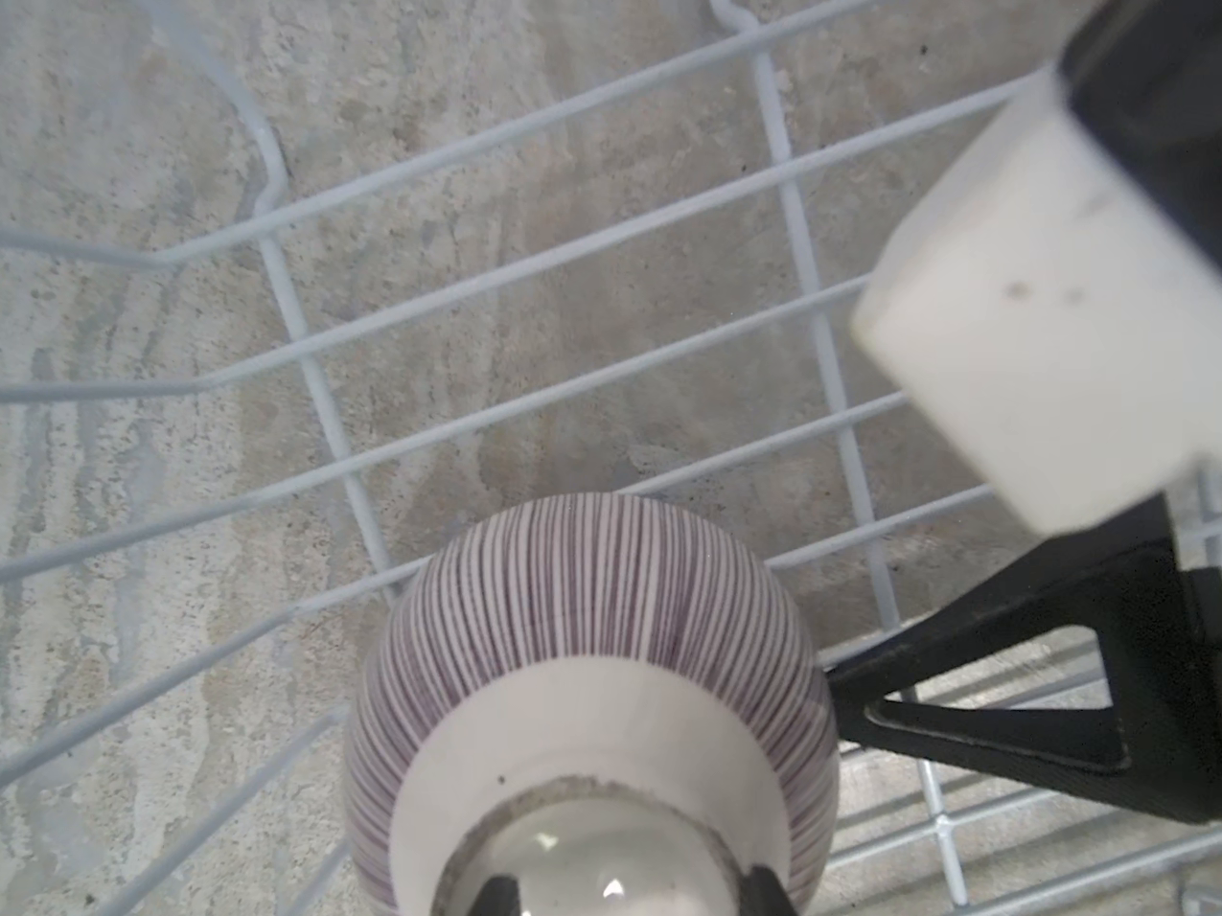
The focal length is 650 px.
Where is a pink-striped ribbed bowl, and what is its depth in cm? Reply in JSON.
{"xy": [595, 728], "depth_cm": 9.8}
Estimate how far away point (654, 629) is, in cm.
10.9
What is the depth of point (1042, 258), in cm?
4.7
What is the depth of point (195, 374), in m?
0.162
